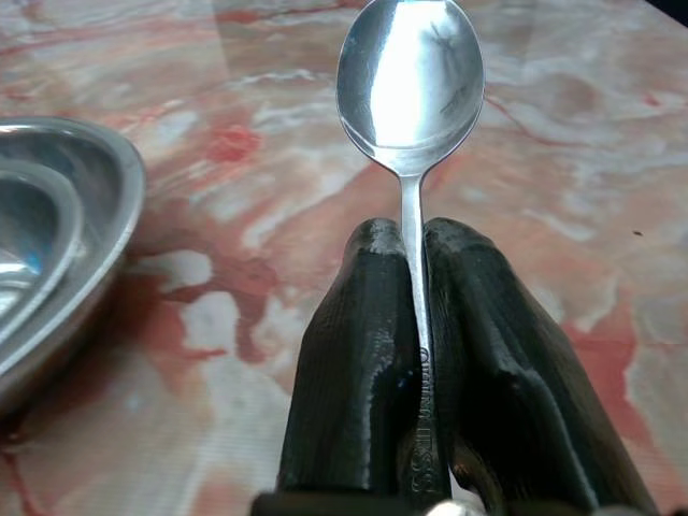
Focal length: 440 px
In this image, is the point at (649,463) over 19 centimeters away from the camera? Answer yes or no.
No
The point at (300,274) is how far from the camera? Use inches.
6.8 inches
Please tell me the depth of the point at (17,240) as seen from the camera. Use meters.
0.155 meters
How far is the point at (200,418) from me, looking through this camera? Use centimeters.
13.2 centimeters
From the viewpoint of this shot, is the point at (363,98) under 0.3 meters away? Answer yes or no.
Yes
